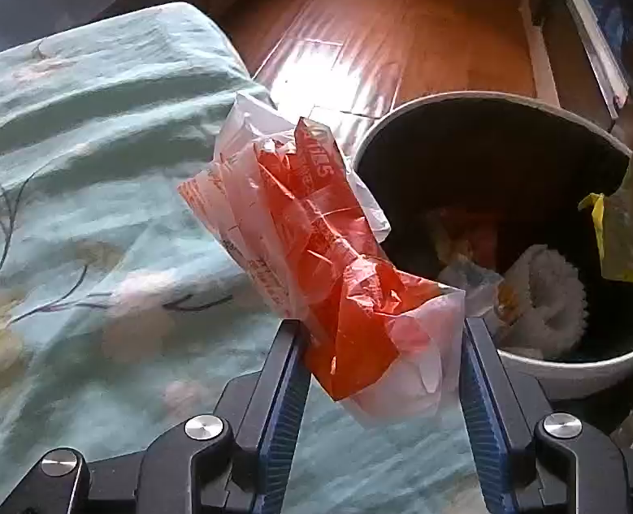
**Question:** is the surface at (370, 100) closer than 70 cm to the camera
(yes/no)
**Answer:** no

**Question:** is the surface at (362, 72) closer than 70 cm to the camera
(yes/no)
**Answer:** no

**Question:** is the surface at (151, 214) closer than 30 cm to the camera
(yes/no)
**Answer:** yes

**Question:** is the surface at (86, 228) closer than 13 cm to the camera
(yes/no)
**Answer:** no

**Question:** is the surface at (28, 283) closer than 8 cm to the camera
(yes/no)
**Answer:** no

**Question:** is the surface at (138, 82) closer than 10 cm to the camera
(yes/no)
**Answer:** no

